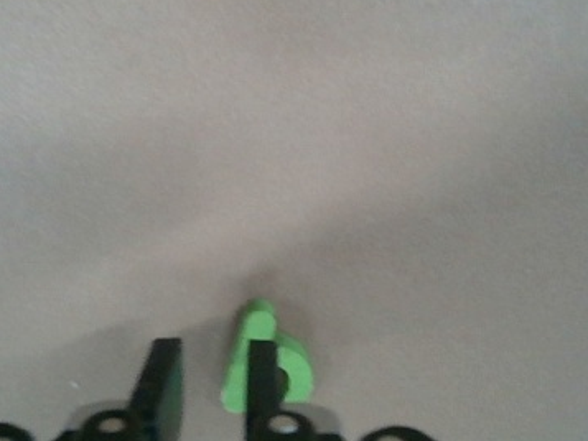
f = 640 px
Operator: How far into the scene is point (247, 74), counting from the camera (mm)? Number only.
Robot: 166
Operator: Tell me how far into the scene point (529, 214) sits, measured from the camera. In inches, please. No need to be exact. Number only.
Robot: 7
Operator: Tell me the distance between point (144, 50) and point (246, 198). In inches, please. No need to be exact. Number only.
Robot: 2
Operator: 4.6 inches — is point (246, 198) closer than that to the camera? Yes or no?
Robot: No
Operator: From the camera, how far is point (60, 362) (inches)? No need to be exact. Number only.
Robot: 7
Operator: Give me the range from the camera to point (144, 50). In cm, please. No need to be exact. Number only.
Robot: 16
